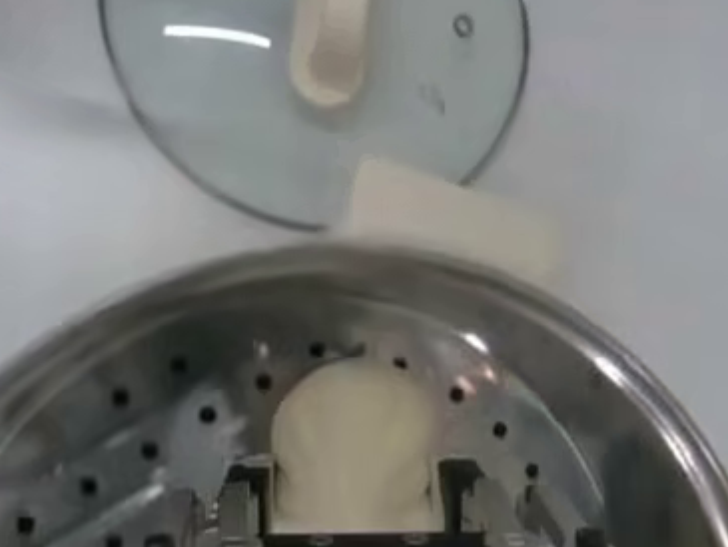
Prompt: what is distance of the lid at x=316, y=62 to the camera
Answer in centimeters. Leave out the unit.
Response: 39.7

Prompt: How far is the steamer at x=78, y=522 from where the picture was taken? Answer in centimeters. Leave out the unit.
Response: 24.3

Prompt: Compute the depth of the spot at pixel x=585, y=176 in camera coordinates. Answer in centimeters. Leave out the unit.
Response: 47.6

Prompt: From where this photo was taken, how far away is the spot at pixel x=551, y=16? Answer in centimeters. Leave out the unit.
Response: 49.1

